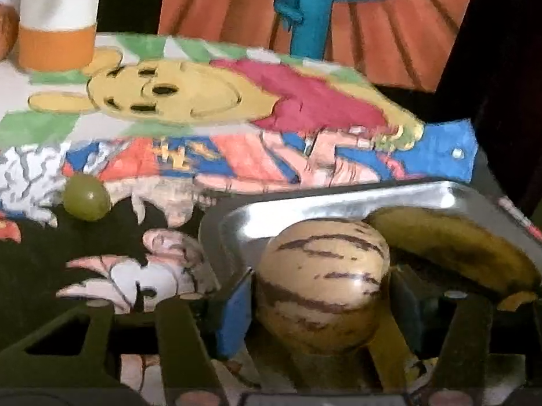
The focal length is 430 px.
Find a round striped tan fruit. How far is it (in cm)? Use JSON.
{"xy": [321, 272], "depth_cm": 13.5}
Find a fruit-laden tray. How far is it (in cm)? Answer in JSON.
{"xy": [234, 232], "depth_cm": 21.7}
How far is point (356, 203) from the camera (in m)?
0.26
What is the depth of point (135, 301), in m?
0.17
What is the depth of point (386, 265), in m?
0.15
